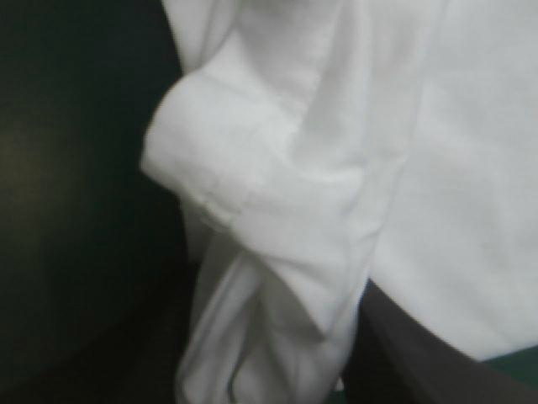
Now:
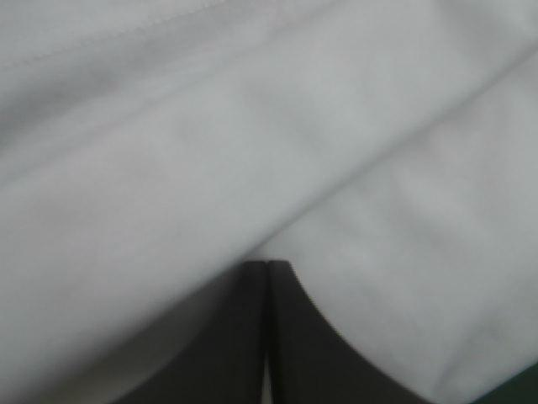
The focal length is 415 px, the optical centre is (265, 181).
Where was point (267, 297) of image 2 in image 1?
on the gripper
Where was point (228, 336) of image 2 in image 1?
on the gripper
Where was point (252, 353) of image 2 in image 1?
on the gripper
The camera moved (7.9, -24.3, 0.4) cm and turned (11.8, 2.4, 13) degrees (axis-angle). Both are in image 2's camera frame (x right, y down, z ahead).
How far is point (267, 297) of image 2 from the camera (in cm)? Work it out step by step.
Match in image 1: it moves with the camera, so can't triangulate
Depth ≈ 10.0 cm
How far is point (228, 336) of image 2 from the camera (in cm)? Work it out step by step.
Match in image 1: it moves with the camera, so can't triangulate
Depth ≈ 7.9 cm
